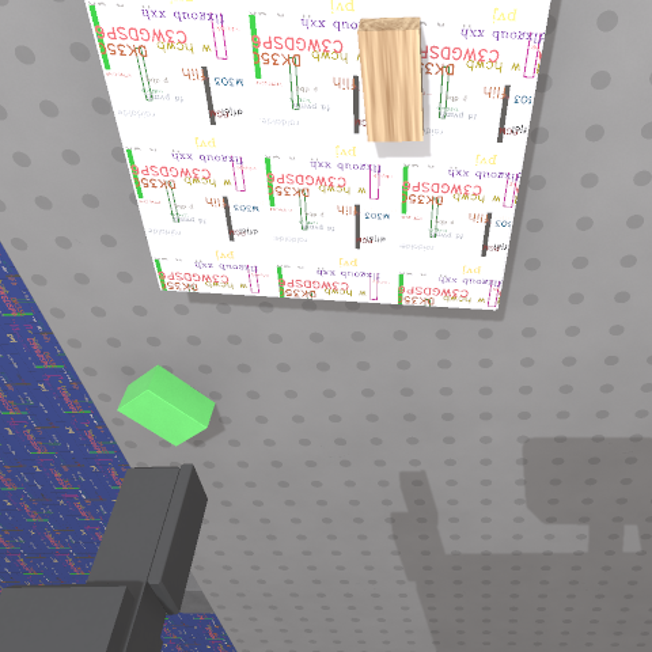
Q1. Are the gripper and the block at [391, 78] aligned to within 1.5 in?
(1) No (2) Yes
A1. (2)

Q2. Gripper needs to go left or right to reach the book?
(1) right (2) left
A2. (2)

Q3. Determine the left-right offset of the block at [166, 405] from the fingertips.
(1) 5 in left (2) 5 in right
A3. (1)

